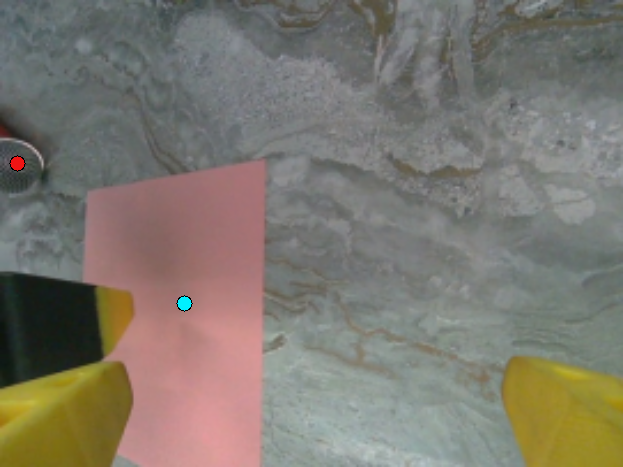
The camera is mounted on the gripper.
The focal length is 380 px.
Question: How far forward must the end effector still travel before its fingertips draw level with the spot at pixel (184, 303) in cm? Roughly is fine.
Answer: 13

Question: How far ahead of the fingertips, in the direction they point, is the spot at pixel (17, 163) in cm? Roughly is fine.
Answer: 26

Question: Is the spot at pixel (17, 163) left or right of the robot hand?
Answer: left

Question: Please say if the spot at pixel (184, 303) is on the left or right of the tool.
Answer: left

